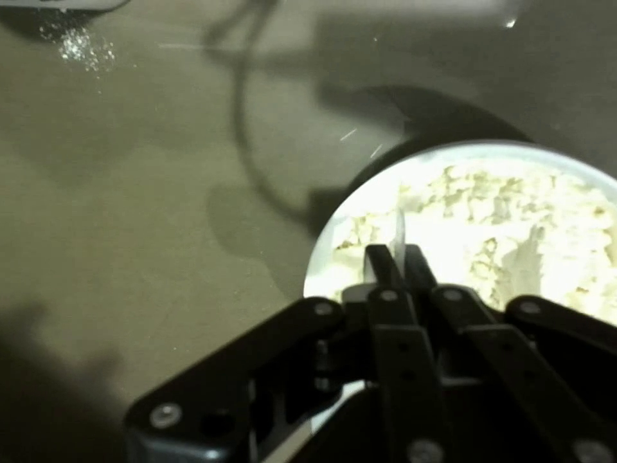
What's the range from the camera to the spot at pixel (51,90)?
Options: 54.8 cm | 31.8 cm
31.8 cm
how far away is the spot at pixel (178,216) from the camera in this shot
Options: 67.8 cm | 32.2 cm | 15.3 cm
32.2 cm
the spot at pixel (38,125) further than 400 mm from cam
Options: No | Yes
No
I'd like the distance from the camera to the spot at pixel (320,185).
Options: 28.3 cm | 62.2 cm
28.3 cm
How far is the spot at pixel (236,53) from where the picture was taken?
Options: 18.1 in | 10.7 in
10.7 in
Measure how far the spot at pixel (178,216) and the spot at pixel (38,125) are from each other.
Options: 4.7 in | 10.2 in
4.7 in
